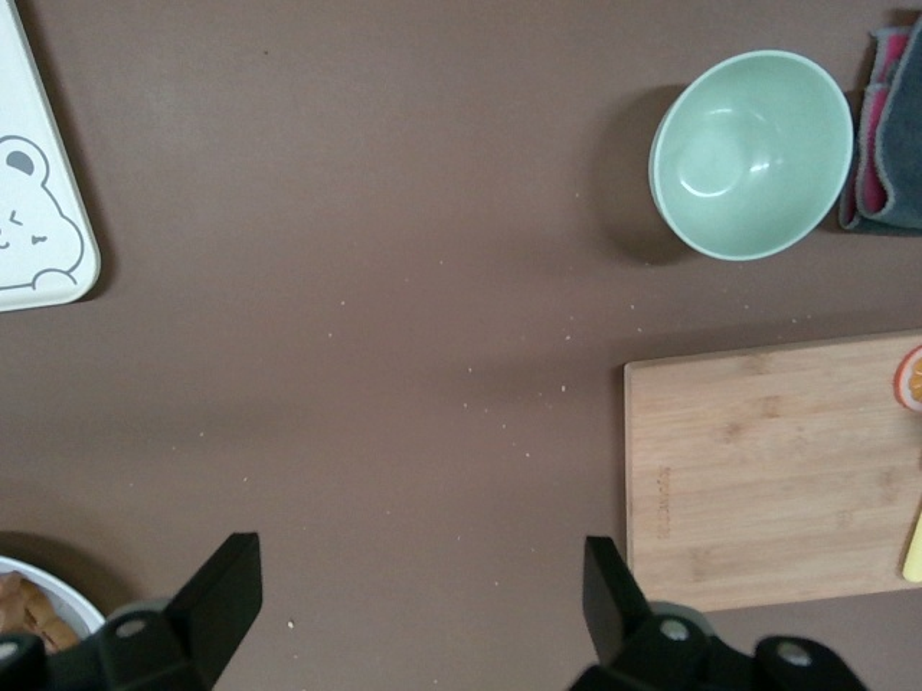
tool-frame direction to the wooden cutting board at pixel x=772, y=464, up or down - Down.
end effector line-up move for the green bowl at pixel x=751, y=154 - Right: 20.1 cm, then up: 16.2 cm.
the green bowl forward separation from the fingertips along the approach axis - 21.8 cm.
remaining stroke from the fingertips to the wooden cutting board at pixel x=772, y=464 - 26.7 cm.
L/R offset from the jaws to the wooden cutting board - Right: 25.7 cm.
